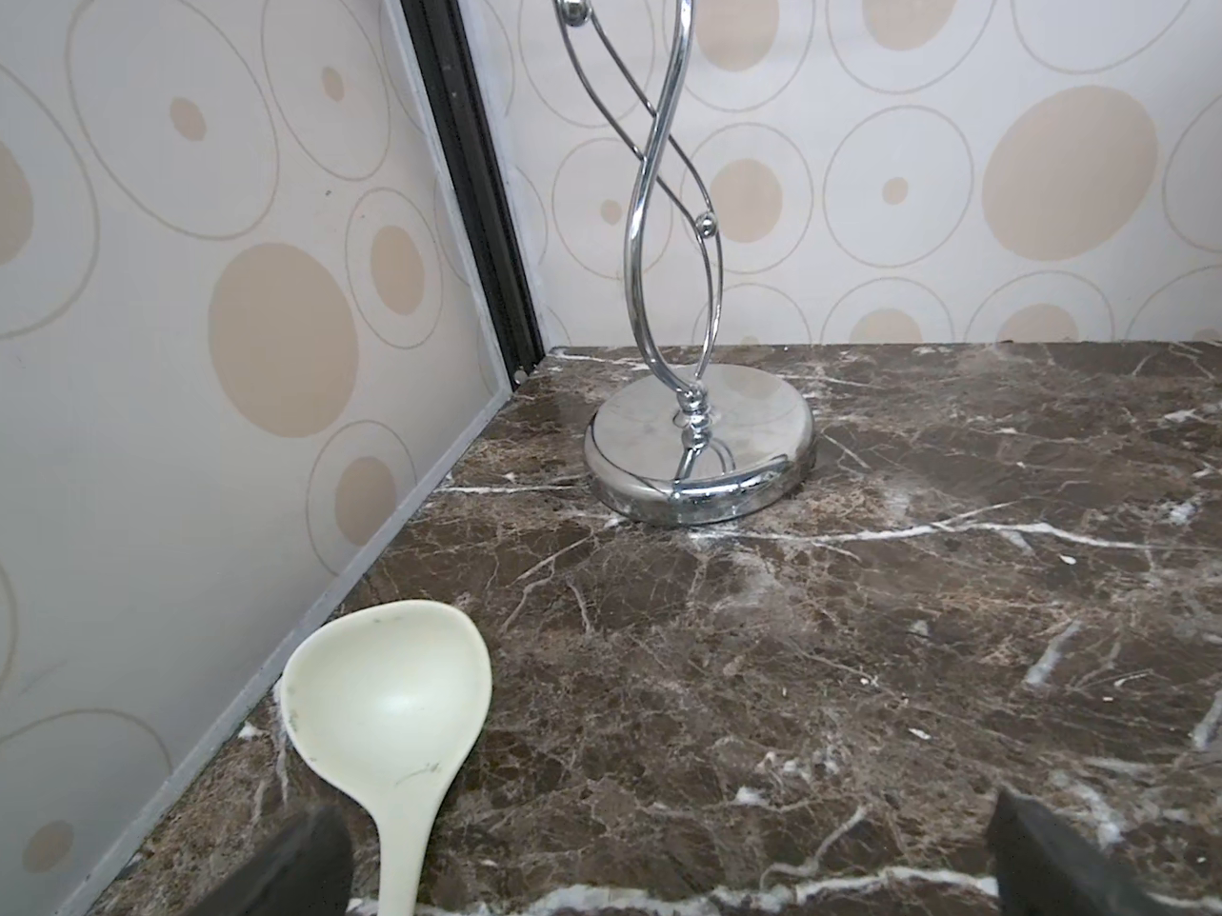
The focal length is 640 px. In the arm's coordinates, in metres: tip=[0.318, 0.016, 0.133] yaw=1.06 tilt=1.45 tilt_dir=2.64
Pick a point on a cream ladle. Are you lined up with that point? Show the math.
Cream ladle: pixel (388, 696)
Where the gripper would land, going straight down: below the image
Gap right in the image ~ -0.120 m
Gap up in the image ~ 0.110 m
Image right, in the arm's axes = (cos(yaw), sin(yaw)) = (cos(1.06), sin(1.06)) = (0.489, 0.872)
Image up, in the arm's axes = (-sin(yaw), cos(yaw)) = (-0.872, 0.489)
Move = gap right * image right + gap up * image up = -0.120 * (0.489, 0.872) + 0.110 * (-0.872, 0.489) = (-0.155, -0.051) m
Goal = tip + move = (0.318, 0.016) + (-0.155, -0.051) = (0.163, -0.035) m
Length of the move = sqrt((-0.155)**2 + (-0.051)**2) = 0.163 m
Lined up (within 0.02 m)? 0.163 >= 0.02, so no
